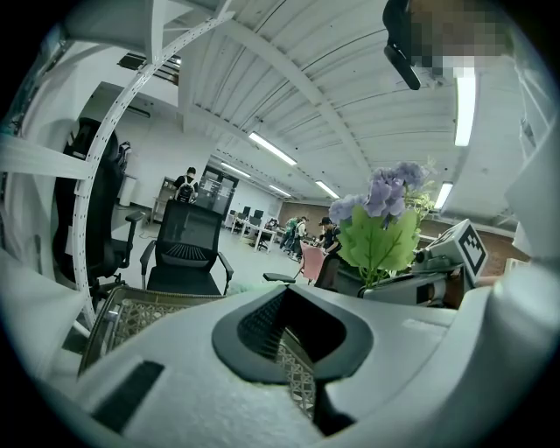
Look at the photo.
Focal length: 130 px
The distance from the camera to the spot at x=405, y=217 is 0.1 metres.
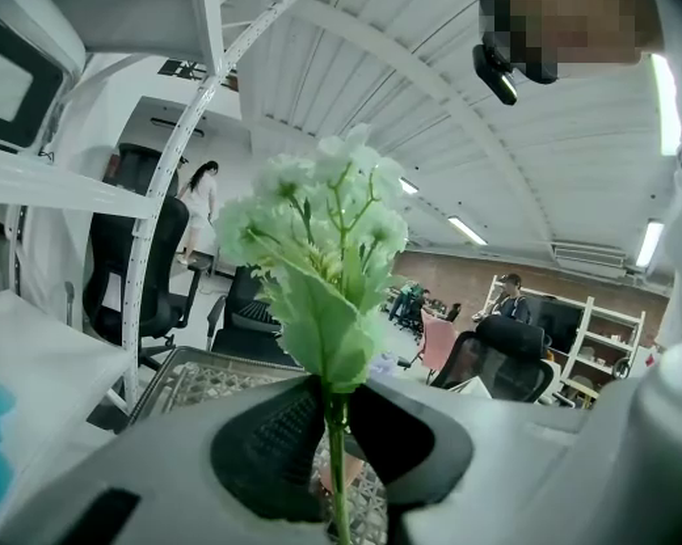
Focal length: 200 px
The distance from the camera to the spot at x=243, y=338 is 1.0 metres.
